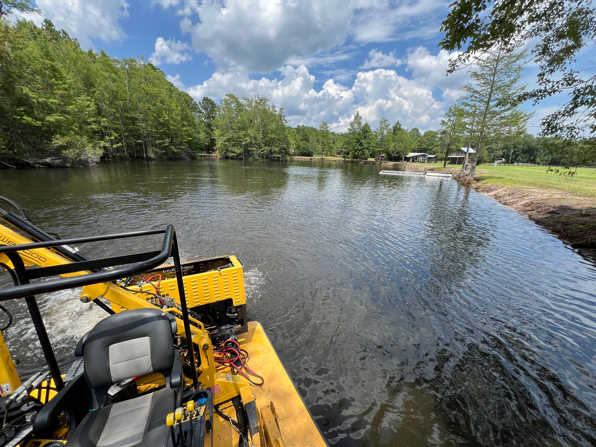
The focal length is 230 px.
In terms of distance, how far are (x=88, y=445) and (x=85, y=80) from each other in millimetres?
53327

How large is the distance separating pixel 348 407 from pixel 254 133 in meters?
70.9

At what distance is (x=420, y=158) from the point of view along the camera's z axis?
79.8 meters

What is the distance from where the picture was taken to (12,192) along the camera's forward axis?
14.6m

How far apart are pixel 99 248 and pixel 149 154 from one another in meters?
47.9

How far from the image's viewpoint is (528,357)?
15.8 feet

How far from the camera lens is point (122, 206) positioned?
44.6 ft

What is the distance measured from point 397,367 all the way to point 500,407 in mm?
1601

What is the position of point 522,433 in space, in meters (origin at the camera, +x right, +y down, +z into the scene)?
(3.38, 3.16, 3.46)

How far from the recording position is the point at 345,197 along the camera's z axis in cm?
2017

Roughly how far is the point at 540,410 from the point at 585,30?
28.7 feet

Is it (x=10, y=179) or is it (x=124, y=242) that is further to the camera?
(x=10, y=179)

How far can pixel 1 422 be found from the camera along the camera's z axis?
191 centimetres

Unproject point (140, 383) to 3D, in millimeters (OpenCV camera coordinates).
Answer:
(-1754, 1780, 2553)

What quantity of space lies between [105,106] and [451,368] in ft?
173

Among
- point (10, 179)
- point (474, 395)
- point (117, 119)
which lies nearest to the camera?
point (474, 395)

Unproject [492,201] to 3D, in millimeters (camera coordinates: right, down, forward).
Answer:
(17154, -1932, 20219)

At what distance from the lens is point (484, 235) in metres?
11.8

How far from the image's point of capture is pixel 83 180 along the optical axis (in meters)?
20.2

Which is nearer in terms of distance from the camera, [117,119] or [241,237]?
[241,237]

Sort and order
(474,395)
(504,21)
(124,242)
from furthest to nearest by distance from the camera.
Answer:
(124,242)
(504,21)
(474,395)

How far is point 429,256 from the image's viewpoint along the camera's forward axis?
9281mm
